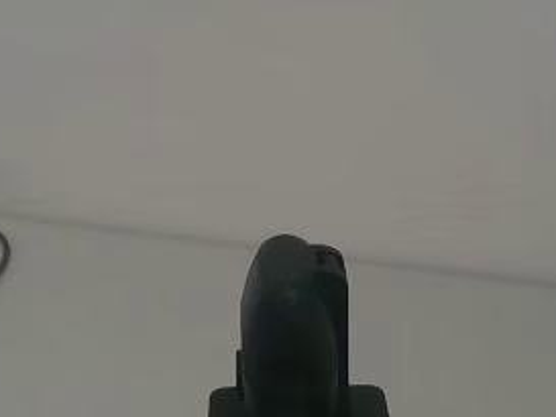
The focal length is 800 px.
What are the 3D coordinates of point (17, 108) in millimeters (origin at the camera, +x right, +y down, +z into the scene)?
(-211, -80, 650)

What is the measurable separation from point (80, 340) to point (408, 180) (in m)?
0.268

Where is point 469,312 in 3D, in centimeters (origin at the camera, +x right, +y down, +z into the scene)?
(13.5, 7.4, 56.3)

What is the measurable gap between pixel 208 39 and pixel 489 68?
0.200 meters

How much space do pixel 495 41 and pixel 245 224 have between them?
0.238 metres

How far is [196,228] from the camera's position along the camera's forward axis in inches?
26.09

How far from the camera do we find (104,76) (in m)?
0.620

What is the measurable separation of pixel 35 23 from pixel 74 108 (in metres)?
0.070

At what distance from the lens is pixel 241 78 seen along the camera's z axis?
0.598 metres

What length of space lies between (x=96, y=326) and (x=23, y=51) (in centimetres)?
23.9

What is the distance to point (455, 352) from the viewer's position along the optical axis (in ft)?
1.701

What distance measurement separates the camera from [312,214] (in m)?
0.637

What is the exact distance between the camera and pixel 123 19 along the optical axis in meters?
0.597

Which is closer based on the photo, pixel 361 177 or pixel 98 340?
pixel 98 340

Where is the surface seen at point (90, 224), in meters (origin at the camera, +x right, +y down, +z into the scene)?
(-0.159, 0.014, 0.676)

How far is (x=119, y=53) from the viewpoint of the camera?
610 mm

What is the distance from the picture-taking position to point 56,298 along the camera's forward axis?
21.63 inches

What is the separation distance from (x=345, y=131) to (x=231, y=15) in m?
0.118

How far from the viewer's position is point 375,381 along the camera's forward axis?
48.7 centimetres
